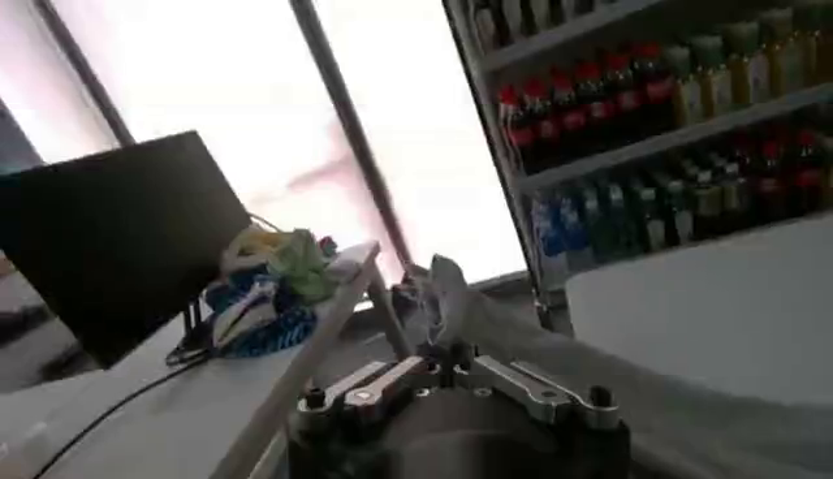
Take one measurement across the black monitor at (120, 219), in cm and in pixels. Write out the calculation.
Physical size: about 30.5 cm
Opposite edges: (74, 160), (186, 305)
Size in pixels = sqrt((186 - 74)^2 + (305 - 160)^2) = 183 px
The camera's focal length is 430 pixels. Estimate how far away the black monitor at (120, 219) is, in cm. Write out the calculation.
Depth = focal length * physical size / size in pixels = 430 * 30.5 / 183 = 71.7 cm
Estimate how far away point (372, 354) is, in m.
2.17
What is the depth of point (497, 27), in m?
1.16
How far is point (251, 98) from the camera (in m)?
2.04
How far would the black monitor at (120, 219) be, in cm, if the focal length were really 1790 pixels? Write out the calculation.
Depth = focal length * physical size / size in pixels = 1790 * 30.5 / 183 = 298.3 cm
